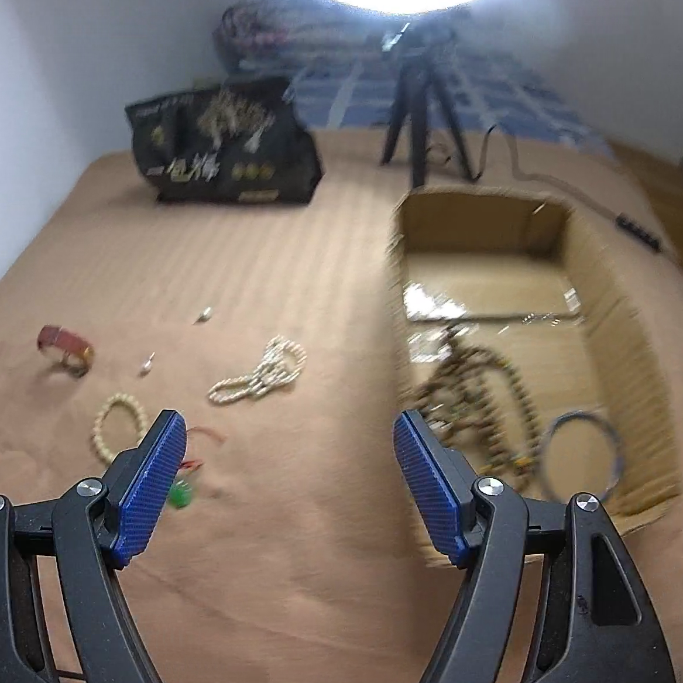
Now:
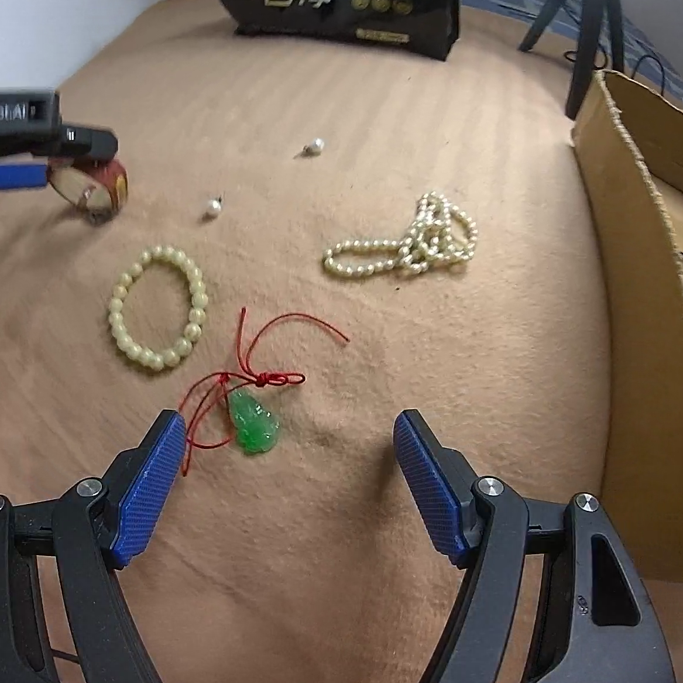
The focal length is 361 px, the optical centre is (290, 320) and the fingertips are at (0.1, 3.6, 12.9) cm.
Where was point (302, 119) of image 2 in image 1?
[199, 288]
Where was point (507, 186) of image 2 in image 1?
[334, 315]
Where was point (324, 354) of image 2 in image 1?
[212, 448]
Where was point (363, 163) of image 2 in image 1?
[235, 322]
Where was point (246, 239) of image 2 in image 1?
[166, 384]
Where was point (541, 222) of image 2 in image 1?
[356, 336]
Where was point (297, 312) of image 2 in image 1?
[196, 427]
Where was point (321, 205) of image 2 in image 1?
[208, 357]
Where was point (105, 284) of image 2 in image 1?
[88, 418]
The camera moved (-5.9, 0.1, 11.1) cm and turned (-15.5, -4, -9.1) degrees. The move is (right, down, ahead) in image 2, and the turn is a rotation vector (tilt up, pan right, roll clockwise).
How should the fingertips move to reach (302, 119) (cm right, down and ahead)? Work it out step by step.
Match in image 1: (199, 288)
Lens distortion: too large to triangulate
Estimated depth ≈ 20.7 cm
Right of the camera ≈ 0.8 cm
Down from the camera ≈ -13.0 cm
Offset = (right, down, depth) - fingertips = (0.8, -13.0, 20.7) - (0.1, 3.6, 12.9) = (0.7, -16.6, 7.8) cm
Between the fingers? no
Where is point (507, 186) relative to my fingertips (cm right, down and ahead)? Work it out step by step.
Match in image 1: (334, 315)
Lens distortion: too large to triangulate
Estimated depth ≈ 16.2 cm
Right of the camera ≈ 11.9 cm
Down from the camera ≈ -7.3 cm
Offset = (right, down, depth) - fingertips = (11.9, -7.3, 16.2) - (0.1, 3.6, 12.9) = (11.8, -10.9, 3.3) cm
Between the fingers? no
